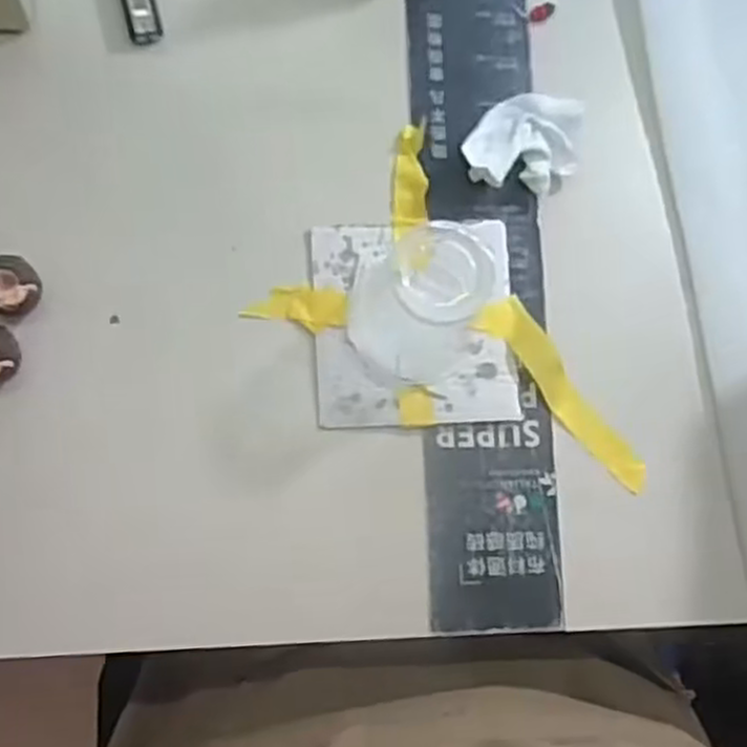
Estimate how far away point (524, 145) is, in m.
0.368
